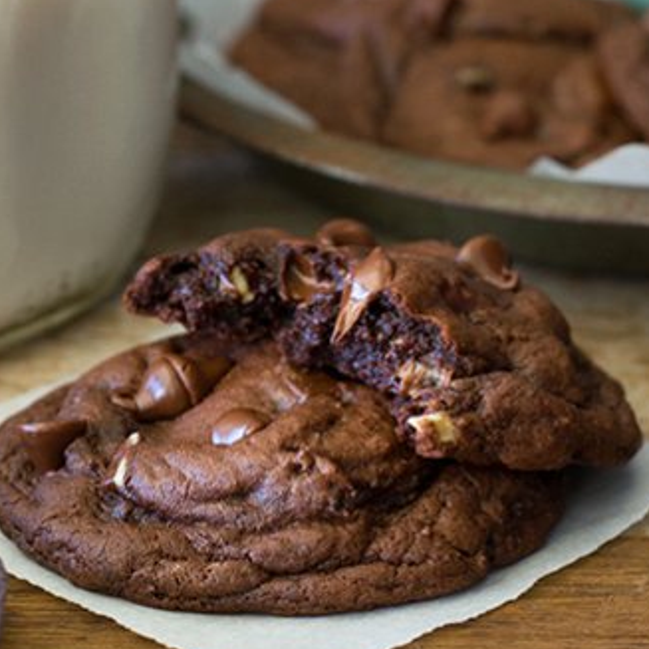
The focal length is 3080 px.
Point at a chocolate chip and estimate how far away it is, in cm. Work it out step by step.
Location: (177, 386)
Edge pixels: (137, 407), (227, 360)
Apparent span = √((227 - 137)² + (407 - 360)²) = 102 px
Physical span ≈ 1.5 cm
Distance = focal length · physical span / apparent span = 3080 · 1.5 / 102 = 45.3 cm
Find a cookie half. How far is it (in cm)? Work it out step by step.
Location: (407, 338)
Edge pixels: (153, 259), (638, 429)
Apparent span = √((638 - 153)² + (429 - 259)²) = 514 px
Physical span ≈ 7.6 cm
Distance = focal length · physical span / apparent span = 3080 · 7.6 / 514 = 45.5 cm
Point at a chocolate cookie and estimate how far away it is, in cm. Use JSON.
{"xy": [249, 491], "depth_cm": 44.0}
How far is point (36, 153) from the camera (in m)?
0.498
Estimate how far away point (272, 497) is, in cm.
43.8
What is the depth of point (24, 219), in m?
0.502
